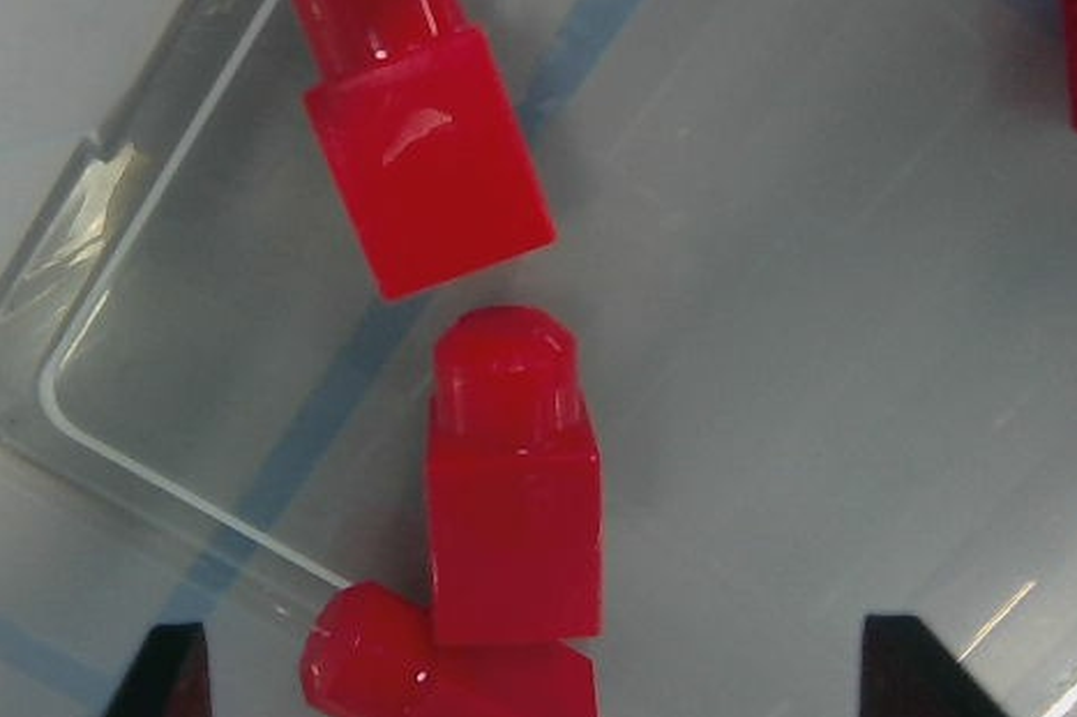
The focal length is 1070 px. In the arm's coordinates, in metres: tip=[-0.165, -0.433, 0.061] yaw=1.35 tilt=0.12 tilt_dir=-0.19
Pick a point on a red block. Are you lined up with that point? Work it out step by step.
Red block: pixel (513, 476)
Spot straight below the gripper: (513, 531)
Gap right in the image ≈ 0.001 m
Gap up in the image ≈ 0.011 m
Image right, in the arm's axes = (cos(yaw), sin(yaw)) = (cos(1.35), sin(1.35)) = (0.219, 0.976)
Image up, in the arm's axes = (-sin(yaw), cos(yaw)) = (-0.976, 0.219)
Move = gap right · image right + gap up · image up = 0.001 · (0.219, 0.976) + 0.011 · (-0.976, 0.219) = (-0.011, 0.003) m
Target = tip + move = (-0.165, -0.433) + (-0.011, 0.003) = (-0.176, -0.430) m
Length of the move = √((-0.011)² + 0.003²) = 0.011 m
Lined up (within 0.02 m)? 0.011 < 0.02, so yes
